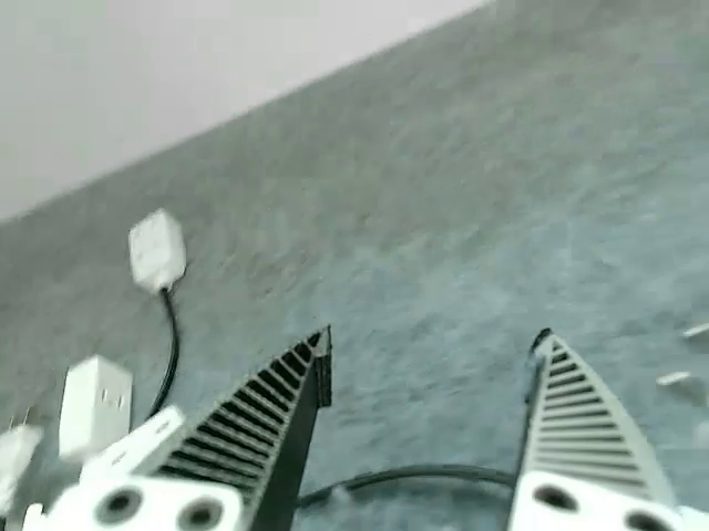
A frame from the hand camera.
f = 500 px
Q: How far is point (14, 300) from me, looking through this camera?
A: ~38.8 cm
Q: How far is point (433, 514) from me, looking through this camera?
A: ~18.7 cm
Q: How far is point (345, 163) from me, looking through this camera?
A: ~33.9 cm
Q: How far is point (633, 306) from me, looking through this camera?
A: ~20.7 cm
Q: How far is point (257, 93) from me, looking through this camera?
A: ~43.2 cm
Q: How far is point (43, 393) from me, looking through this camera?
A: ~30.9 cm
